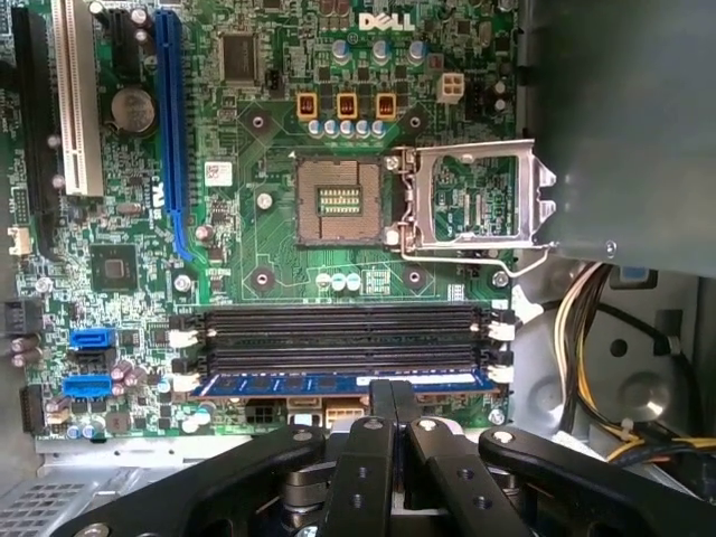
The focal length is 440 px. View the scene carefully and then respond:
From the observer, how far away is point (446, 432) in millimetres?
115

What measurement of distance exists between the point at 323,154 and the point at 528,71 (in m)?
0.110

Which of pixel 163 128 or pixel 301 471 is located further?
pixel 163 128

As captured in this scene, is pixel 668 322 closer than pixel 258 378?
No

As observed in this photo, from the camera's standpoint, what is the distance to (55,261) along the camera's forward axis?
8.30 inches

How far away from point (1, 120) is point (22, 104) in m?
0.016

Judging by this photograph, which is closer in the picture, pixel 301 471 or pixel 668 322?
pixel 301 471

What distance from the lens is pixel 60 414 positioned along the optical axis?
216mm

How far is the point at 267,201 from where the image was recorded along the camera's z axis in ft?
0.689

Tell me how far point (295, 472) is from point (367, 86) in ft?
0.564

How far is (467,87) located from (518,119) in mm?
32

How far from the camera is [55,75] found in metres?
0.197

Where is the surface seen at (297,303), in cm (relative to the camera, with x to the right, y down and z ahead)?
(-3.1, 1.5, 21.8)

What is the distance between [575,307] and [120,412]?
0.767 feet

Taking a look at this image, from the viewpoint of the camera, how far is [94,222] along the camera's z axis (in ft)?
0.691

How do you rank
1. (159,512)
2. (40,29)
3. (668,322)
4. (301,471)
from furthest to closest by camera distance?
(668,322), (40,29), (301,471), (159,512)

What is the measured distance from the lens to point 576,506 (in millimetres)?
91

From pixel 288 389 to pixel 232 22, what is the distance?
0.170 m

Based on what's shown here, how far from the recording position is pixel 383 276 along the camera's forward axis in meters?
0.219

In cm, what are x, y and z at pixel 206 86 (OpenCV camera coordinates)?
(-7.2, -8.8, 20.6)

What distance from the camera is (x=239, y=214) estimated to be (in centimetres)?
21.3

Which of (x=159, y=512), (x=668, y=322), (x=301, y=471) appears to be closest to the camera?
(x=159, y=512)

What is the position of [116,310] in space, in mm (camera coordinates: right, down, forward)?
(-119, 18, 216)
